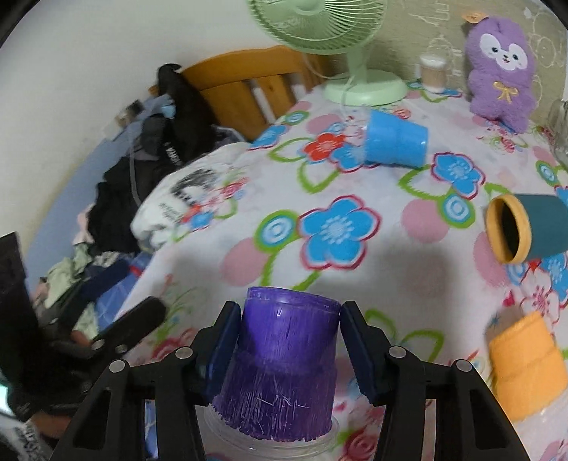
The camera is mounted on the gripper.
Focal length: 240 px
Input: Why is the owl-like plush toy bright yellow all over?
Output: It isn't; the toy is mostly purple.
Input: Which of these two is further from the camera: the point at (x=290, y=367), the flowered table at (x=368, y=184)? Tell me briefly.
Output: The flowered table at (x=368, y=184) is more distant.
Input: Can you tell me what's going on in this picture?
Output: A black gripper is holding a purple cup-like object over a table with a flowered cloth, where other colorful cups, a fan and a plush toy also sit.
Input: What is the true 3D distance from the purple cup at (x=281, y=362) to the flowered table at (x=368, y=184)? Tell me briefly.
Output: It's about 22.7 centimeters.
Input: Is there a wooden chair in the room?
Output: Yes, behind the table.
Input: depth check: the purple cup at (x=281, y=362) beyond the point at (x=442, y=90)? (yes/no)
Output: no
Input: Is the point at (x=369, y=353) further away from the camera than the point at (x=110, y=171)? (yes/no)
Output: no
